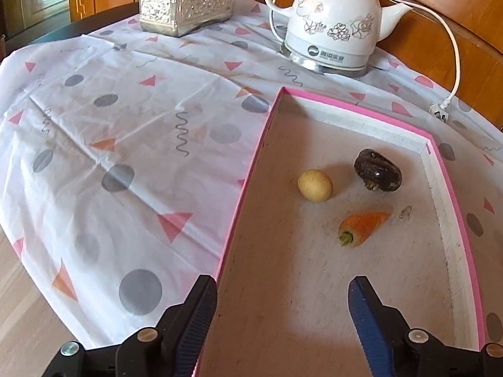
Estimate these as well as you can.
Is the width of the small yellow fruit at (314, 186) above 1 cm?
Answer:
Yes.
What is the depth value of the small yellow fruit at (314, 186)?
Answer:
20.8 cm.
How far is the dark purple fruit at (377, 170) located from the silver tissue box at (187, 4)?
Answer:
43.2 cm.
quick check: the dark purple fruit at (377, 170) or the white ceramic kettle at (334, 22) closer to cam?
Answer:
The dark purple fruit.
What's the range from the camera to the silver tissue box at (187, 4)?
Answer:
36.9 cm.
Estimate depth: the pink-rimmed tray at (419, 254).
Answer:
21.3 cm.
